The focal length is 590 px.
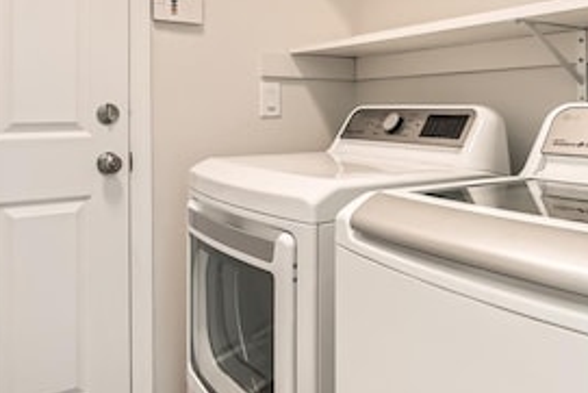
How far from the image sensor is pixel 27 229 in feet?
5.91

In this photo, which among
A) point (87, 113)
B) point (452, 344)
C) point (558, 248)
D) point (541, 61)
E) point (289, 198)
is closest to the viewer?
point (558, 248)

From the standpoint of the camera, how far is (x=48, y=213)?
71.8 inches

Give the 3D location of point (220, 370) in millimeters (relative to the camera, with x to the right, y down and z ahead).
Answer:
(-180, 437, 1615)

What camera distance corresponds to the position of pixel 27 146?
1767 mm

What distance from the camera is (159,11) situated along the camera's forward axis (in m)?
1.89

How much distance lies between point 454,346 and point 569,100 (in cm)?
97

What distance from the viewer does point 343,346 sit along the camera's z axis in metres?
1.06

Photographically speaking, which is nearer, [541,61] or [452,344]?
[452,344]

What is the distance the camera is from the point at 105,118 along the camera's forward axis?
186cm

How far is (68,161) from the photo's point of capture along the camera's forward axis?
1.83 metres

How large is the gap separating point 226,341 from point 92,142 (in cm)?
74

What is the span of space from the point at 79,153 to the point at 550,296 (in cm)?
150

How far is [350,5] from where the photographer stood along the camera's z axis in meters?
2.29

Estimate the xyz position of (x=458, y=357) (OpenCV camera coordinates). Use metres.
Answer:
(0.23, 0.21, 0.82)

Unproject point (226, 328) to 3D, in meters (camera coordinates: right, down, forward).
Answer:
(-0.17, 0.33, 1.61)

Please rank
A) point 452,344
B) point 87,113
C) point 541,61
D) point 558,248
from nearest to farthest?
1. point 558,248
2. point 452,344
3. point 541,61
4. point 87,113

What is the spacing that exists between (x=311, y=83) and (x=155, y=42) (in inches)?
23.7

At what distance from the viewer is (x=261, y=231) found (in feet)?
4.21

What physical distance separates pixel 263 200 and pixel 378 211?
0.35 metres

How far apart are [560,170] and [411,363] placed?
0.62 m

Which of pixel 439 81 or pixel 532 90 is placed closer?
pixel 532 90

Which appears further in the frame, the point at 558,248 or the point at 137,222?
the point at 137,222
